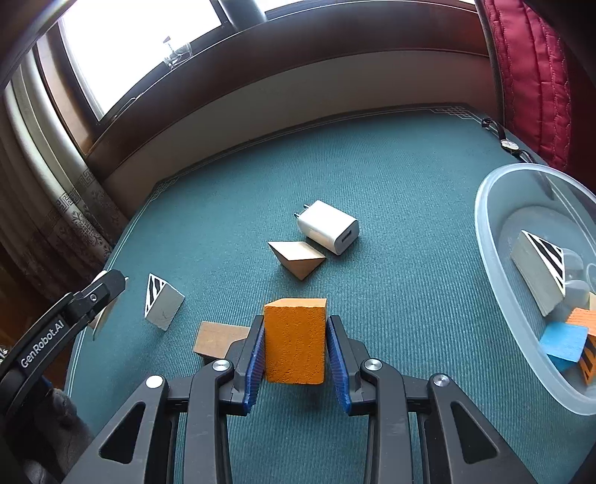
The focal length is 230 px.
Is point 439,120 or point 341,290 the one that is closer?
point 341,290

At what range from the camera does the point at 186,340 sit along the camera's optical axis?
0.18 metres

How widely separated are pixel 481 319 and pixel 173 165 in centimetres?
62.2

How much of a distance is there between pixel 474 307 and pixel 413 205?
108 mm

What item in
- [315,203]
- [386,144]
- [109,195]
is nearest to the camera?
[315,203]

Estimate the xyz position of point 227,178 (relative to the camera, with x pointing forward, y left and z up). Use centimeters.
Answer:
(34.2, 11.7, 13.4)

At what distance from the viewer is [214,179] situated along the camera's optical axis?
0.36 metres

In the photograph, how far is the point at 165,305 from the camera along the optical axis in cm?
18.9

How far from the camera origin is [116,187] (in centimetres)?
49.6

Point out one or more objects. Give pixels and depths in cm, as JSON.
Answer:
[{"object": "orange block", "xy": [295, 341], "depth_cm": 10.2}, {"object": "white plug-in charger", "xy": [330, 226], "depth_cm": 17.3}]

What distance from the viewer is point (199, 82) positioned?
1.024ft

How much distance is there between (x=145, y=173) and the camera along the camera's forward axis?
0.48m

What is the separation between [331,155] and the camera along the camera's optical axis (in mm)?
283

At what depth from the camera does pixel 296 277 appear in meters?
0.18

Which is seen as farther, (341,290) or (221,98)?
(221,98)

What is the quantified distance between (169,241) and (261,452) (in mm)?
287

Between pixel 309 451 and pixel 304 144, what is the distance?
37.5cm

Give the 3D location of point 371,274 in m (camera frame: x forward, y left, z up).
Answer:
(0.162, -0.052, -0.010)
